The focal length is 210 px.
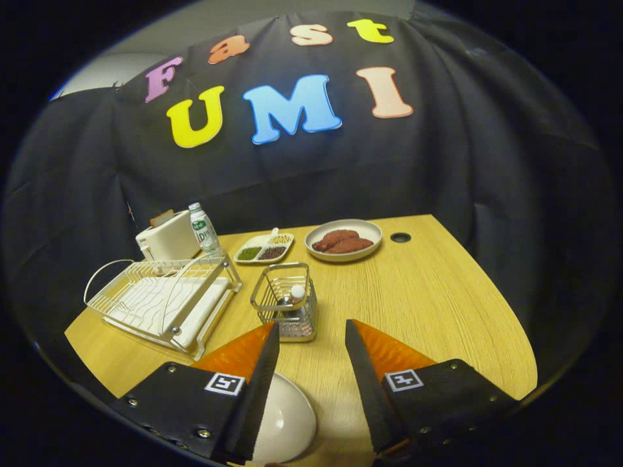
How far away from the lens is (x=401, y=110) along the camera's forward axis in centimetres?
60.9

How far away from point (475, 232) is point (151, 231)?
1.111m

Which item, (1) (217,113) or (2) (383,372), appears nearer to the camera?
(2) (383,372)

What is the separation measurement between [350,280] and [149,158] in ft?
3.506

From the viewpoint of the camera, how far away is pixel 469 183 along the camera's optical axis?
0.623m

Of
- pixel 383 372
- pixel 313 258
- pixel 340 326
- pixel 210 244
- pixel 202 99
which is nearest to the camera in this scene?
pixel 383 372

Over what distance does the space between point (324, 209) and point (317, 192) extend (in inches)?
3.21

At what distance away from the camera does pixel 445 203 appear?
2.319 ft

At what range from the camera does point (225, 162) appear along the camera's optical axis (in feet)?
2.492

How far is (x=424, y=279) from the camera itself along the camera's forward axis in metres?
0.348

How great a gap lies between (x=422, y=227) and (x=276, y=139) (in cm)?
61.4

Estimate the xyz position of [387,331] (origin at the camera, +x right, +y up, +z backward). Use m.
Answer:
(0.106, -0.156, -0.254)

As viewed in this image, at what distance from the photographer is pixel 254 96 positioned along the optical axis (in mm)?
642

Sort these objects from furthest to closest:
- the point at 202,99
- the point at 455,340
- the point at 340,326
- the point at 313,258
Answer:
the point at 202,99 → the point at 313,258 → the point at 340,326 → the point at 455,340

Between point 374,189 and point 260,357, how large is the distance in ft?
2.473

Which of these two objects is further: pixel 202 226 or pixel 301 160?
pixel 301 160

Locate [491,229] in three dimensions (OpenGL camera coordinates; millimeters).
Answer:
(650, 27, -564)

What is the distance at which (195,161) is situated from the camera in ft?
2.491

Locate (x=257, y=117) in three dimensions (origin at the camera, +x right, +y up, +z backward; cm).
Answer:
(-20.6, 51.2, -67.9)

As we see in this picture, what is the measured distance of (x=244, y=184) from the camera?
79.2 centimetres

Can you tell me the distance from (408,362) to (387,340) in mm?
25

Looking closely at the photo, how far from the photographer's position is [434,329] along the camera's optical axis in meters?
0.229

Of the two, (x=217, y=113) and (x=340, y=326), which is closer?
(x=340, y=326)
